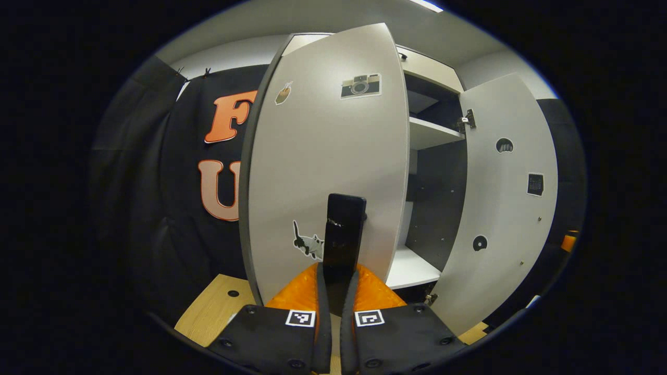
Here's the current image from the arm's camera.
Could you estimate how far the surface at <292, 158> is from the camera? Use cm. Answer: 12.1 cm from the camera.
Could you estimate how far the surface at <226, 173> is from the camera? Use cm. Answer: 25.7 cm from the camera.
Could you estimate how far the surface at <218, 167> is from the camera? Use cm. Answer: 25.2 cm from the camera.
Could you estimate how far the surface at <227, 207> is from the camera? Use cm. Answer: 26.3 cm from the camera.
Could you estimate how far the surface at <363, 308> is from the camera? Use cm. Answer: 7.3 cm from the camera.
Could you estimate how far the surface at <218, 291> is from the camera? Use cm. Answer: 19.3 cm from the camera.
